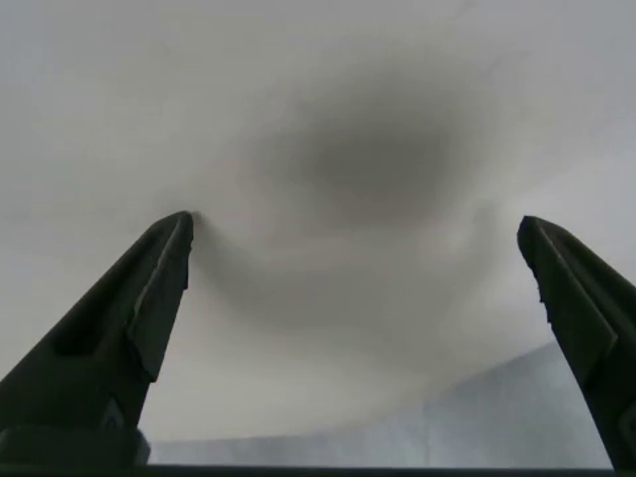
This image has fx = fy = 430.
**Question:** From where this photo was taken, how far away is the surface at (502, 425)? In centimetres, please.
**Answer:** I'd say 61.6 centimetres.

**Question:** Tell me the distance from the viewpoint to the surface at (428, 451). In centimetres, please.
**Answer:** It's about 65.4 centimetres away.

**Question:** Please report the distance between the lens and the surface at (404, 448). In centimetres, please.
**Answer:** The depth is 67.1 centimetres.

